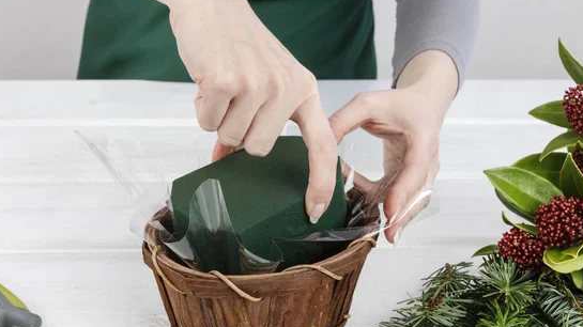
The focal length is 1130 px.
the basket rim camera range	89.2 centimetres
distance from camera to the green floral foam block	93.8 centimetres
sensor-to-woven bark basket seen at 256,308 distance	92.0 centimetres
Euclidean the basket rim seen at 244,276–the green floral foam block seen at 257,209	7.0 centimetres
